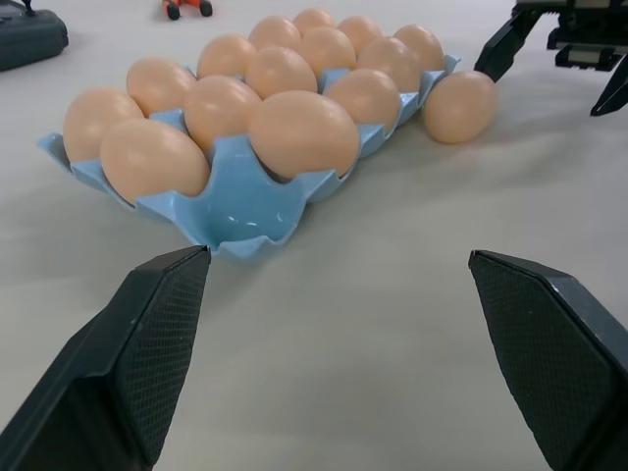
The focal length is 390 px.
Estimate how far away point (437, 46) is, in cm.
24.1
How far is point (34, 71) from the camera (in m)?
0.33
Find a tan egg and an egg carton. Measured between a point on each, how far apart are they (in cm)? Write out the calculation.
Tan egg: pixel (301, 131), depth ≈ 15.0 cm
Egg carton: pixel (245, 215), depth ≈ 15.7 cm
Offset in the image plane ≈ 3.9 cm
Depth offset = 15.7 − 15.0 = 0.7 cm
Total distance = √(offset in the image plane² + depth offset²) = √(3.9² + 0.7²) = 4.0 cm
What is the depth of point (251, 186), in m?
0.16
